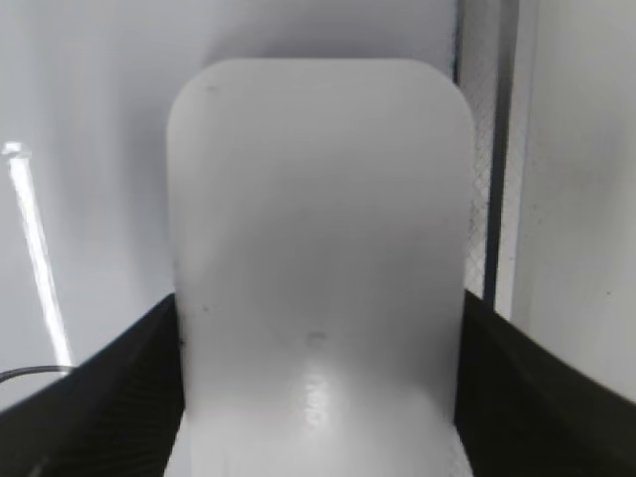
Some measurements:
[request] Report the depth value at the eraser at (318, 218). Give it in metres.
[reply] ~0.094 metres
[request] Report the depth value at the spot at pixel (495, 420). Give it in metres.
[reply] ~0.091 metres
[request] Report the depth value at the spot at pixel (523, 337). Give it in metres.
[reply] ~0.094 metres
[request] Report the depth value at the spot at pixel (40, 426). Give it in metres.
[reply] ~0.067 metres
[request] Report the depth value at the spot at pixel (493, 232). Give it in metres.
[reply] ~0.126 metres
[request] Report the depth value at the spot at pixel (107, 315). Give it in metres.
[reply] ~0.130 metres
